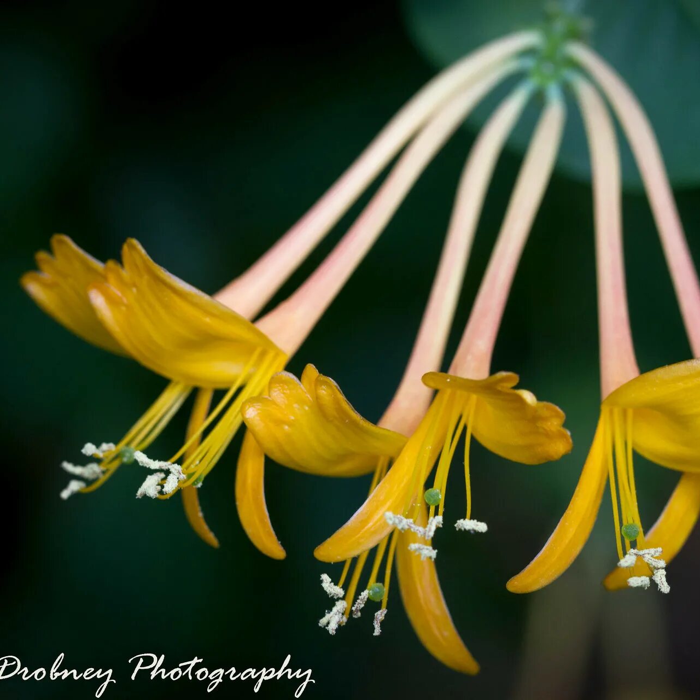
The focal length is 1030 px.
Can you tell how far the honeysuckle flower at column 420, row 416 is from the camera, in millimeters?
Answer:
99 mm
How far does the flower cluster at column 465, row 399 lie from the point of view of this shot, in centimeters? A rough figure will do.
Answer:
10 cm
